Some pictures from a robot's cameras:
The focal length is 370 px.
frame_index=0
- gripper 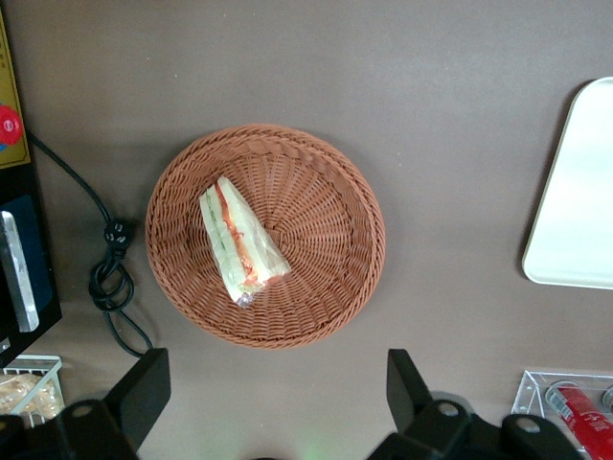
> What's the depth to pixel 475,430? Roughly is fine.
around 0.10 metres
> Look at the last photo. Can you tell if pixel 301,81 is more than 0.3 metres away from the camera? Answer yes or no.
yes
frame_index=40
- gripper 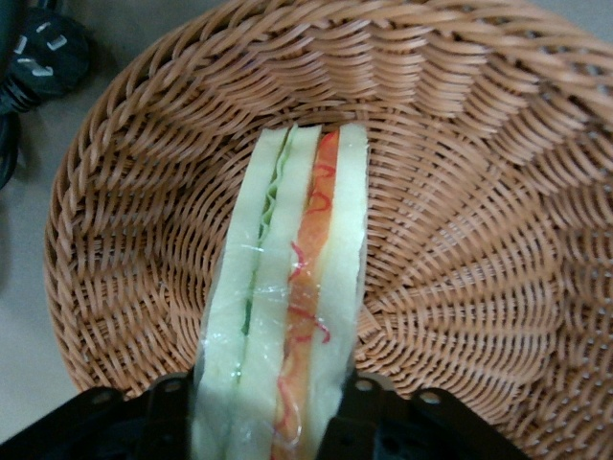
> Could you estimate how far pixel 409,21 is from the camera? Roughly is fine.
around 0.12 metres
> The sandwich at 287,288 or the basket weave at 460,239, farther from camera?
the basket weave
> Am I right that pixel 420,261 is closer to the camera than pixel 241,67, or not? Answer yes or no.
no
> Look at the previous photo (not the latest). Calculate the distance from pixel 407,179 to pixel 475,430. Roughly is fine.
around 0.41 metres
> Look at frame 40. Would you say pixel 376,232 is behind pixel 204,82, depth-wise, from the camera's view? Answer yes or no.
yes
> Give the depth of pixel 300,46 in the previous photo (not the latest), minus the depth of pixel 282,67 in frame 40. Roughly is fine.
0.28 metres
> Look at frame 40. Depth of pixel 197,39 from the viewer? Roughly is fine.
around 0.13 metres
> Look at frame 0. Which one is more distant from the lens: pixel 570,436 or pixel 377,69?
pixel 570,436
